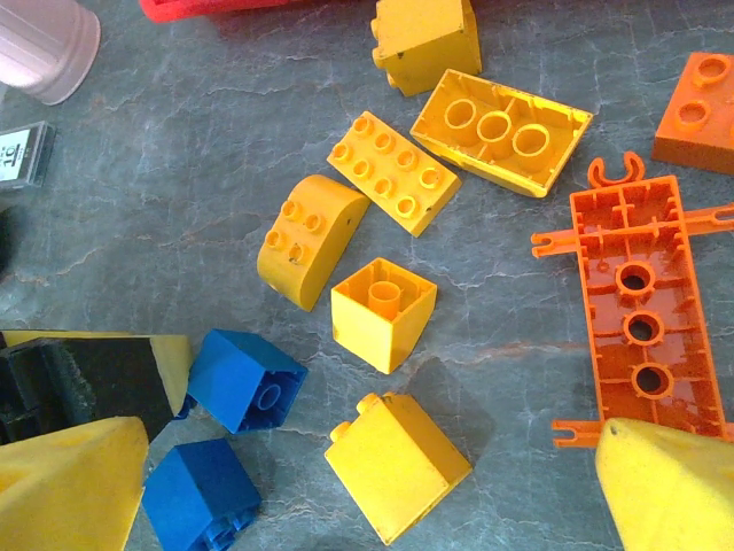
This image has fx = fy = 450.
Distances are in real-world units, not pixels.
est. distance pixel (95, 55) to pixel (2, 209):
15.9 cm
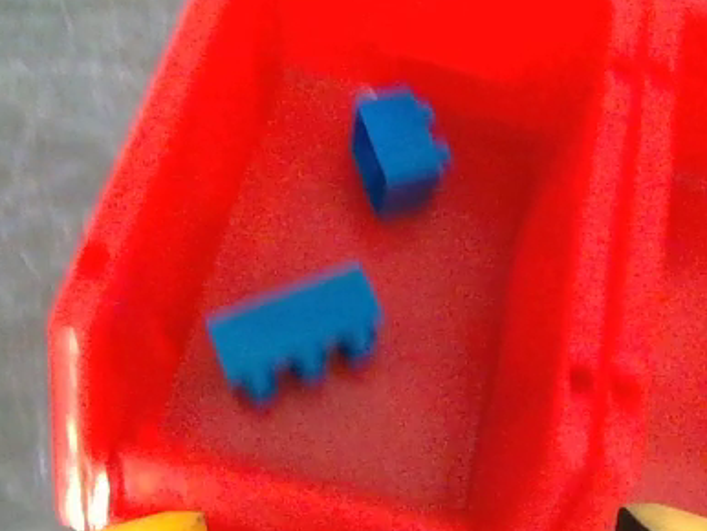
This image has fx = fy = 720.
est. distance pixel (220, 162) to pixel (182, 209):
3.0 cm
